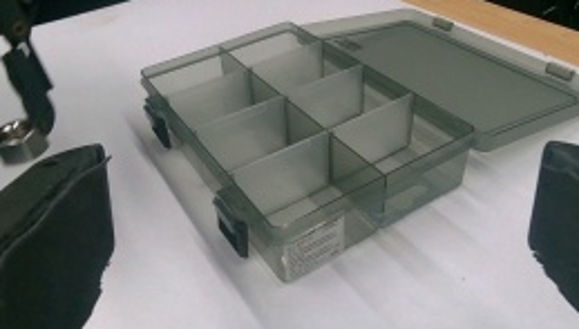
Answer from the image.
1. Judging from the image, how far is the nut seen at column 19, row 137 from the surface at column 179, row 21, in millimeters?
340 millimeters
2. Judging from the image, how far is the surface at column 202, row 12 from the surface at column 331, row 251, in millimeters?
372 millimeters
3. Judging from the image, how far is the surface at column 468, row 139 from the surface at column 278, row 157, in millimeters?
103 millimeters
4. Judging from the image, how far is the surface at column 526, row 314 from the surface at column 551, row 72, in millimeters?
215 millimeters
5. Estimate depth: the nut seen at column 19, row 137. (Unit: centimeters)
21.2 centimeters
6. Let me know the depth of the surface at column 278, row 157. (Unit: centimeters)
26.6 centimeters
